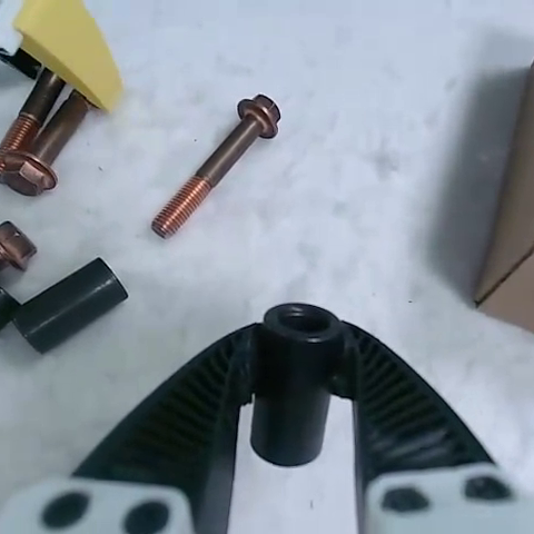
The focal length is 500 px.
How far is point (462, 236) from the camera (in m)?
0.217
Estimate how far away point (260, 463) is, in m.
0.165
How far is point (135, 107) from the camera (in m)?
0.228
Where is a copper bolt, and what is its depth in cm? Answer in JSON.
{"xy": [30, 175], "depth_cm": 18.9}
